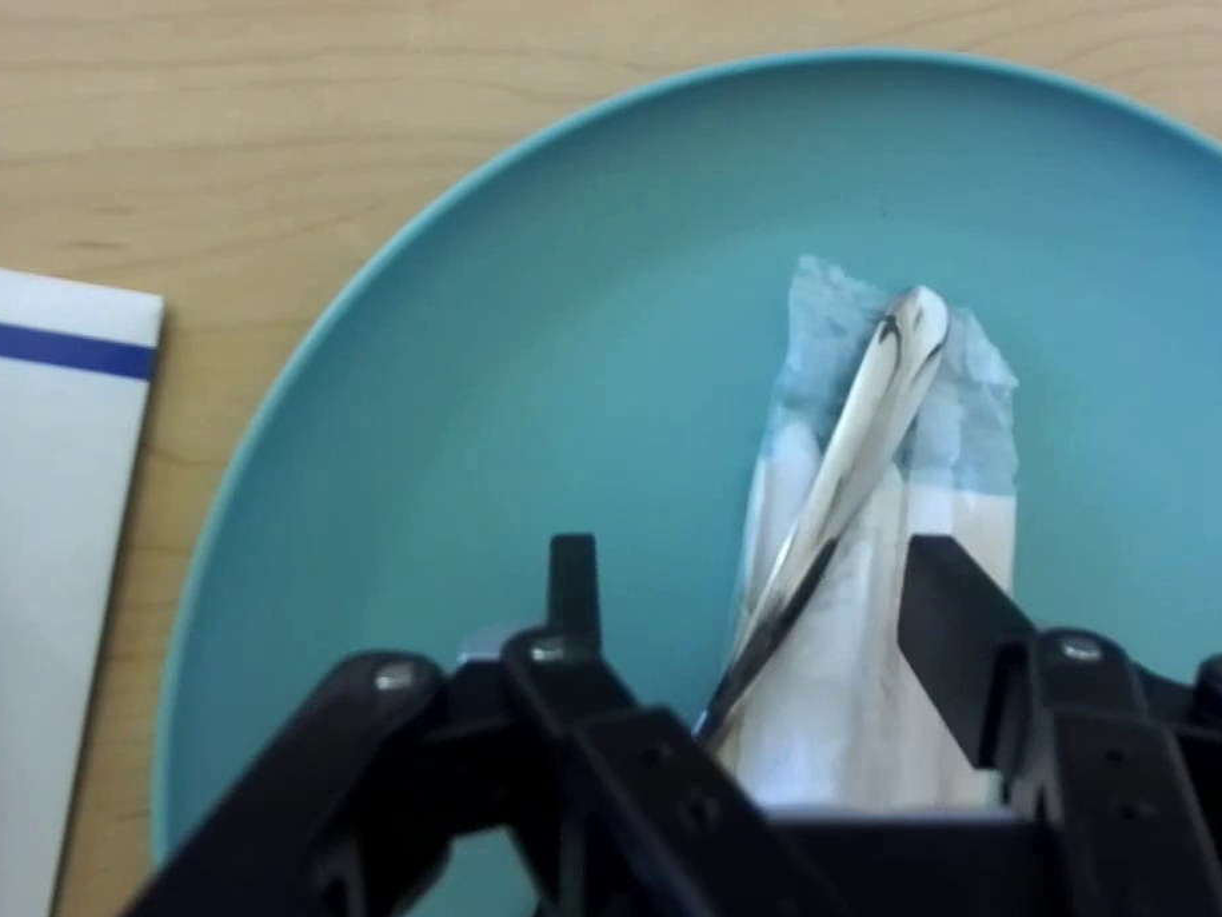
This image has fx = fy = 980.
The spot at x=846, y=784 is 22 mm above the tabletop.
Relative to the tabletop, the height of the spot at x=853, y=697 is 19 mm.
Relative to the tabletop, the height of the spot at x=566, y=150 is 16 mm.
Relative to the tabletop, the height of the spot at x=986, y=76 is 15 mm.
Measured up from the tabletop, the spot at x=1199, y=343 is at 0 mm.
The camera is 187 mm above the tabletop.
